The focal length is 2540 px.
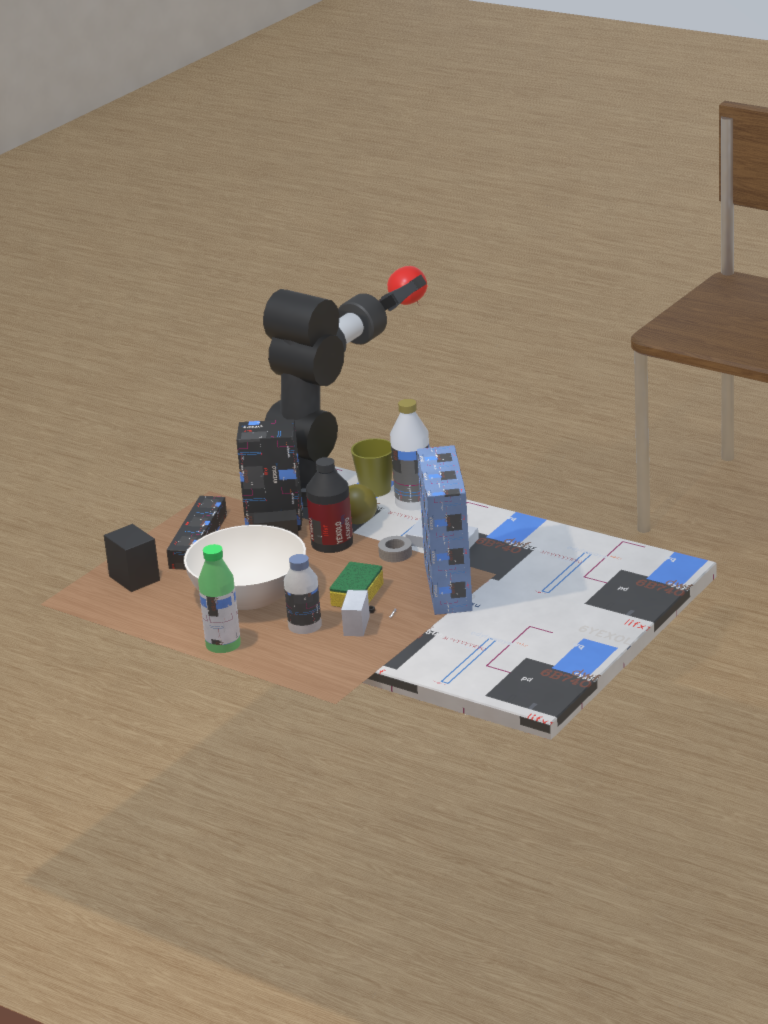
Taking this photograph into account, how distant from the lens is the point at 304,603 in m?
3.895

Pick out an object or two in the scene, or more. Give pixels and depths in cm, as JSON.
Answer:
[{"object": "bowl", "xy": [250, 561], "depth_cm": 408.6}, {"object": "block", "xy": [355, 613], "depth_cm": 388.6}]

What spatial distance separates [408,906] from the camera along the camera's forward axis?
4416mm

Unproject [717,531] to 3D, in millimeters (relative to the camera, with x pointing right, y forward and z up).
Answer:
(724, 5502, -42)

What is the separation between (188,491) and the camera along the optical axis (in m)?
5.826

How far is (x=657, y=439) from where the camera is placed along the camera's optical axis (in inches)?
232.29

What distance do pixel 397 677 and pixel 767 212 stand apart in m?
3.593

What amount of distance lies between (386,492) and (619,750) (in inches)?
32.21

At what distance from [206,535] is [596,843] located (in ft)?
3.248

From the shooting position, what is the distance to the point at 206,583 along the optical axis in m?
3.835

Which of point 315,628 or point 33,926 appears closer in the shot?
point 315,628

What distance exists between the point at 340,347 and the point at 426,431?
20.0 cm

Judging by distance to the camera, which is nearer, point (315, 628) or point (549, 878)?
point (315, 628)

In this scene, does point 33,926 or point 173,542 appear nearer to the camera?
point 173,542

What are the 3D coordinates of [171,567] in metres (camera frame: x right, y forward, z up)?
(-0.346, 4.125, -0.090)

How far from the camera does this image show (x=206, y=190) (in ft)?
24.561

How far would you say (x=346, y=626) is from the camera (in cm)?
390.0

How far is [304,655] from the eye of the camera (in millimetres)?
3866
